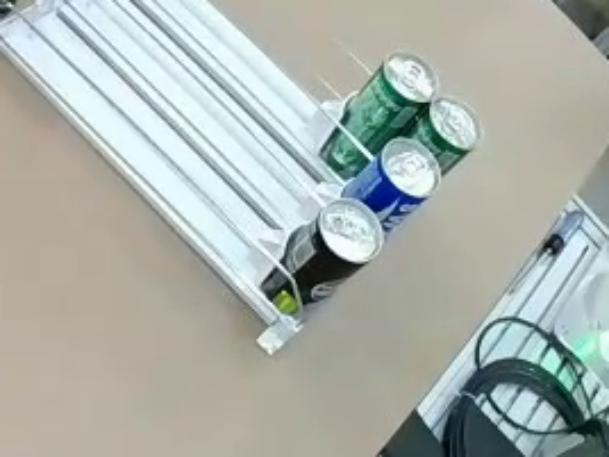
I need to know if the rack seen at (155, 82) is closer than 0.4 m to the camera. nope
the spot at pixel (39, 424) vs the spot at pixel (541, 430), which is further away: the spot at pixel (541, 430)
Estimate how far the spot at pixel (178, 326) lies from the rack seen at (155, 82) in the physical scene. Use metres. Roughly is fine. 0.23 m
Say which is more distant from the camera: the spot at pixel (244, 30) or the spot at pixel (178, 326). the spot at pixel (244, 30)
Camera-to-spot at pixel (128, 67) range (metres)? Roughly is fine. 0.73 m
